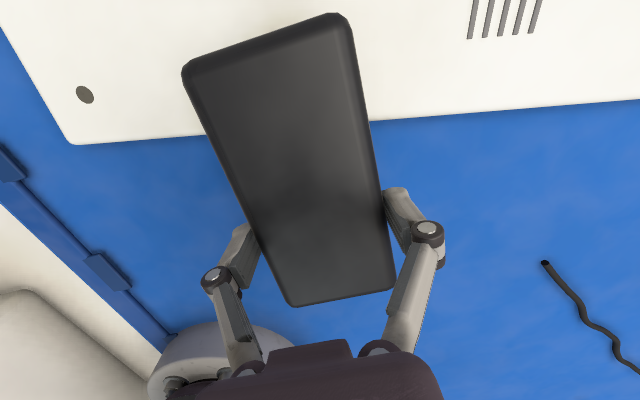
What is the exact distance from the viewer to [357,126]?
0.10 metres

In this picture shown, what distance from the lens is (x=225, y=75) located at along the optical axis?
0.298ft

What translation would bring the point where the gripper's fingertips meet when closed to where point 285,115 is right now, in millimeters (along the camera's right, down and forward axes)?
(-14, -48, -32)

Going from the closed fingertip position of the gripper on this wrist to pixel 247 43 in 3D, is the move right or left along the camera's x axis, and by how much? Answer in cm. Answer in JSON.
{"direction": "left", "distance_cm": 2.6}

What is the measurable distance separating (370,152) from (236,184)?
62 millimetres

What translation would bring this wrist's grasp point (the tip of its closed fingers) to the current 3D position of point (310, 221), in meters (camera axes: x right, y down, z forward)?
(-0.004, -0.003, -0.010)

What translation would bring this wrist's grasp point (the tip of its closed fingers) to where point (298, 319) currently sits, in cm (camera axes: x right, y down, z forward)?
(-2.3, 11.6, 13.4)

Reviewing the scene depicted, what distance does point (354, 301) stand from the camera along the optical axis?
249mm

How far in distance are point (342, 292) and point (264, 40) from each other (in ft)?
0.41

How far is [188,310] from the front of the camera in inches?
10.08

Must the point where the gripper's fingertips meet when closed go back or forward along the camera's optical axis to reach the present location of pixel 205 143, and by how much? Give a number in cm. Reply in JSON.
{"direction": "forward", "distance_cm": 4.2}

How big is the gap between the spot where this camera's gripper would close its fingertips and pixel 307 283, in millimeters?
35

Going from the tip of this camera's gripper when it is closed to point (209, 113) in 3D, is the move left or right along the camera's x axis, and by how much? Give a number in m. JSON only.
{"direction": "left", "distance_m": 0.044}

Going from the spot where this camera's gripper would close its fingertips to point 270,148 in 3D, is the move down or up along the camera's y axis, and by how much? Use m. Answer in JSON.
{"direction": "up", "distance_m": 0.036}

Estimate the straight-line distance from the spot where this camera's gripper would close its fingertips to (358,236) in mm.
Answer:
21

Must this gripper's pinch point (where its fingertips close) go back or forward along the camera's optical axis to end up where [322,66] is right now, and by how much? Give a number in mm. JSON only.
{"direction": "back", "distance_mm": 39}

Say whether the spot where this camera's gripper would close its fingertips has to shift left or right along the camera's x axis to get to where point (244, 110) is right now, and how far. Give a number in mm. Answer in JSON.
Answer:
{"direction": "left", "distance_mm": 30}

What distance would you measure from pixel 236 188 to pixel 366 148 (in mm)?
61

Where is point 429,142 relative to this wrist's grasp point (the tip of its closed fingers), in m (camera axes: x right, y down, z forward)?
(0.077, -0.054, 0.041)

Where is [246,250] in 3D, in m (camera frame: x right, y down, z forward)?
(-0.036, 0.024, 0.118)
